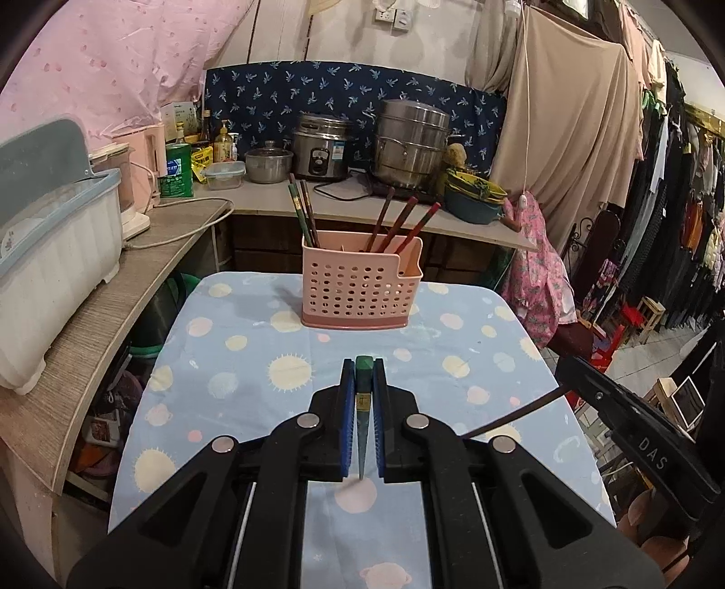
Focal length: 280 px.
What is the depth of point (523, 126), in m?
0.97
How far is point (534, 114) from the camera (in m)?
0.92
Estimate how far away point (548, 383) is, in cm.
41.1
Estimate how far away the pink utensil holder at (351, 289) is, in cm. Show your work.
Physical span ≈ 18.2 cm
Opposite edges: (302, 279), (420, 281)
Span in the image = √((420 − 302)² + (281 − 279)²) = 118 px
Depth = focal length × physical span ÷ span in the image = 280 × 18.2 ÷ 118 = 43.2 cm
